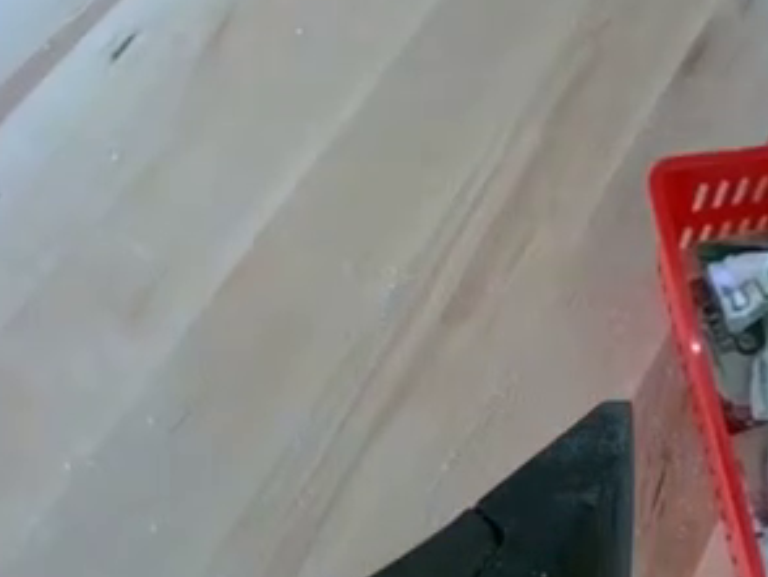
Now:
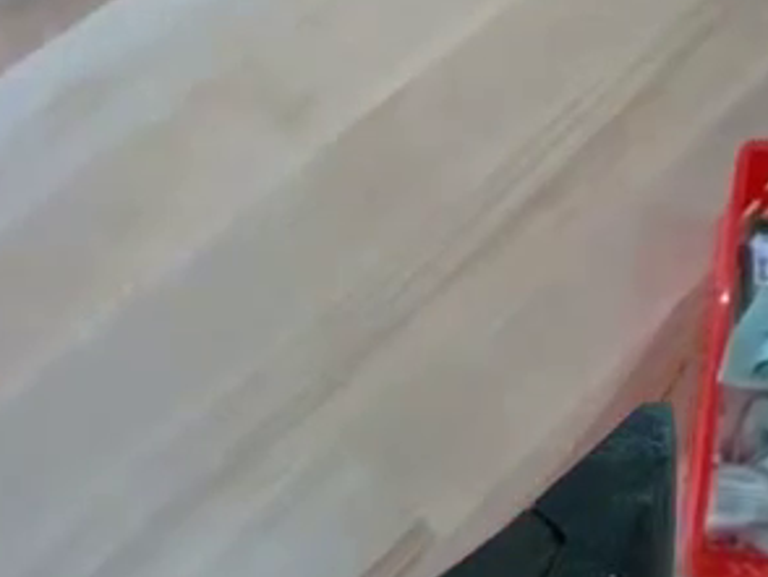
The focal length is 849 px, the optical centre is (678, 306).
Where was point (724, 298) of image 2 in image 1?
[695, 347]
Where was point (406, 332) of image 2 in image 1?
[338, 511]
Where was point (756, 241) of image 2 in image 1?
[711, 273]
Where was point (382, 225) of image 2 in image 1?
[277, 397]
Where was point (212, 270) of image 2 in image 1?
[87, 511]
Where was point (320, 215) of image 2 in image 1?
[200, 407]
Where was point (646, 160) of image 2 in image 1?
[558, 232]
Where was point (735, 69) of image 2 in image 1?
[625, 107]
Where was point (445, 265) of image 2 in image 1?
[363, 418]
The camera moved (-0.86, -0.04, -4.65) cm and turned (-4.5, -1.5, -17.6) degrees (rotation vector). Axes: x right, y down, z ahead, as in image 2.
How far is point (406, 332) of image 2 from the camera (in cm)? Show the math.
Match in image 1: (338, 511)
Lens distortion: small
Corrected for the turn = (338, 511) rotated by (4.5, 1.5, 17.6) degrees = (332, 335)
Disparity in x = 332 − 406 = -74 px
Pixels from centre = 332 − 678 = -346 px
Depth = (focal length × move right − pixels from centre × move ahead) ÷ disparity = (849 × (-0.86) − (-346) × (-4.65)) ÷ (-74) = (-730.14 − 1608.9) ÷ (-74) = -2339.04 ÷ (-74) = 31.6 cm
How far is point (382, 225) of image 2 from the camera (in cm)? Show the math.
Match in image 1: (277, 397)
Lens distortion: small
Corrected for the turn = (277, 397) rotated by (4.5, 1.5, 17.6) degrees = (305, 210)
Disparity in x = 305 − 382 = -77 px
Pixels from centre = 305 − 678 = -373 px
Depth = (focal length × move right − pixels from centre × move ahead) ÷ disparity = (849 × (-0.86) − (-373) × (-4.65)) ÷ (-77) = (-730.14 − 1734.45) ÷ (-77) = -2464.59 ÷ (-77) = 32.0 cm
